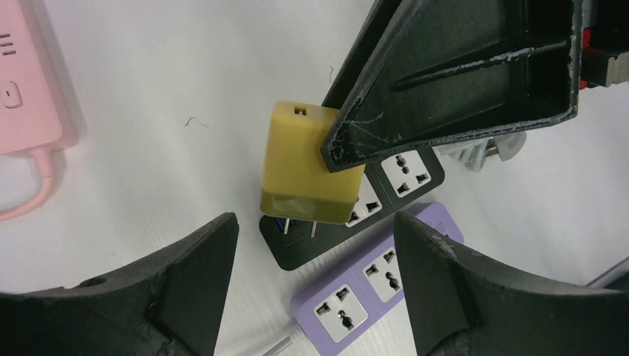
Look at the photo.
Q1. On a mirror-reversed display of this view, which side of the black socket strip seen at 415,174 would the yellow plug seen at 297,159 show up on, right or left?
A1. right

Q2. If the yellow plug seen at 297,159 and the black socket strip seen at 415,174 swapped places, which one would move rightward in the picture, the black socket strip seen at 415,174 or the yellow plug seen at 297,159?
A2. the yellow plug

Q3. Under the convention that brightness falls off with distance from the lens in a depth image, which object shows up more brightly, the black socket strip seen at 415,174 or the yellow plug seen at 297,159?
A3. the yellow plug

